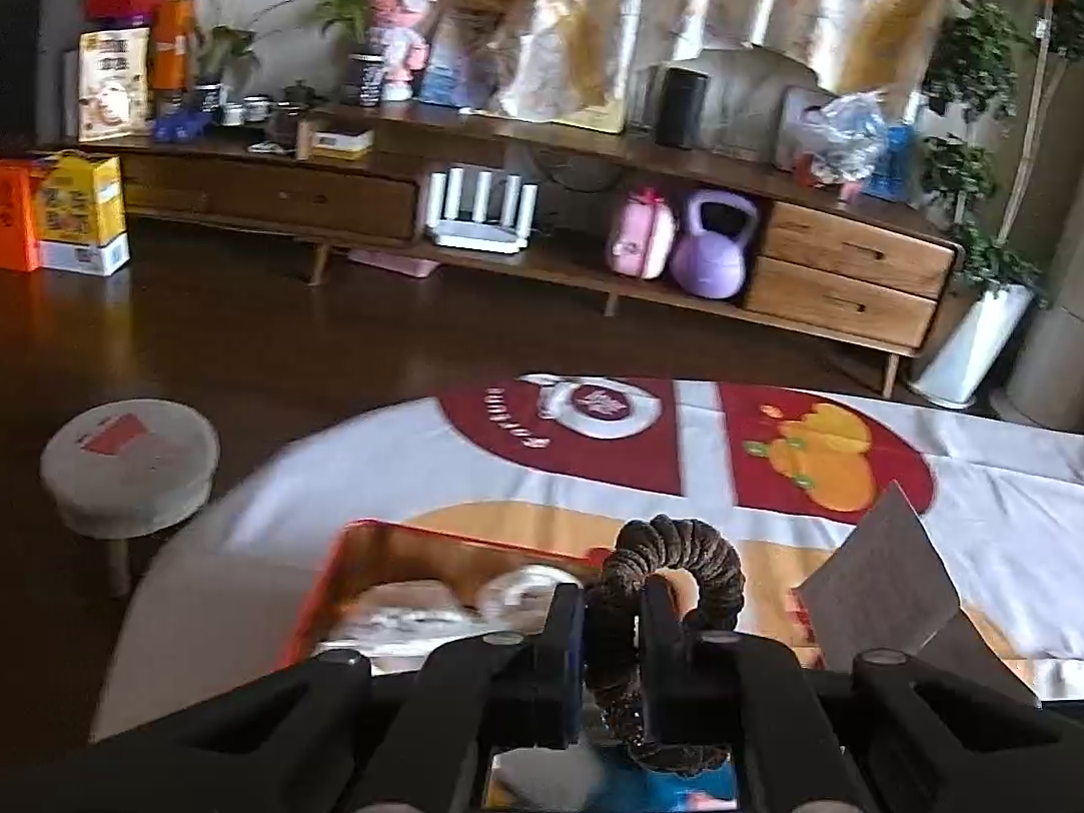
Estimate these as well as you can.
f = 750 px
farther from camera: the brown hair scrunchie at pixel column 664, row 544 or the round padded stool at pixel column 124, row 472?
The round padded stool
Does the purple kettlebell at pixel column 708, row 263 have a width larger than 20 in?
No
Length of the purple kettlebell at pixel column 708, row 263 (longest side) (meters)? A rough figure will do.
0.27 m
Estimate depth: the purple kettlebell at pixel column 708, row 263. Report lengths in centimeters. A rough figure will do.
181 cm
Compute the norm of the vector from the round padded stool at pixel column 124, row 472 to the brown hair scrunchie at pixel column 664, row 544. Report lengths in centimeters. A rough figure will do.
98 cm
